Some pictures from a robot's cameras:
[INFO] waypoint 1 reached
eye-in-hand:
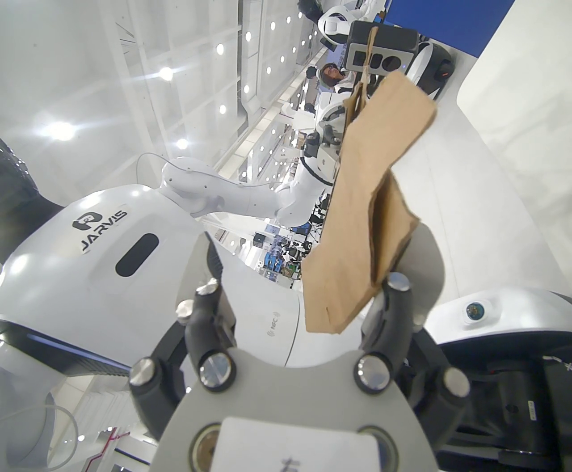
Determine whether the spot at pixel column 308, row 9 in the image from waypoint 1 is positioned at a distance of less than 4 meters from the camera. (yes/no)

Yes.

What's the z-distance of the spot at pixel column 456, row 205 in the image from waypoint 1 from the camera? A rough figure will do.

Estimated at 1.3 meters.

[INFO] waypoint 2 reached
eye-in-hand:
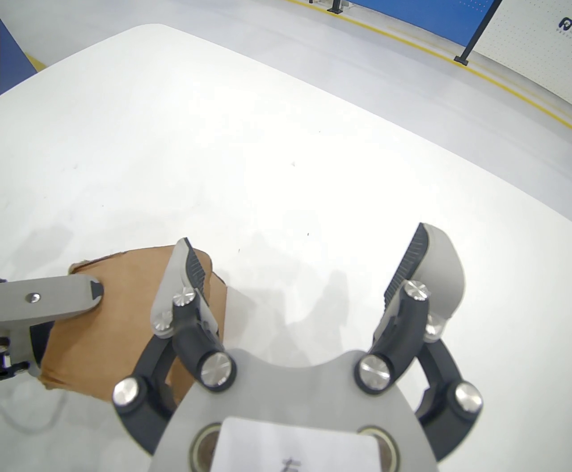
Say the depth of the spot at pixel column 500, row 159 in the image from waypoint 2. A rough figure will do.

Estimated at 1.4 meters.

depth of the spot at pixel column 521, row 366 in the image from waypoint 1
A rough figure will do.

It's 0.5 meters away.

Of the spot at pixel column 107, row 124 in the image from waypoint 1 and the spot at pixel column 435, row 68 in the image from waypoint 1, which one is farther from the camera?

It would be the spot at pixel column 107, row 124 in the image from waypoint 1.

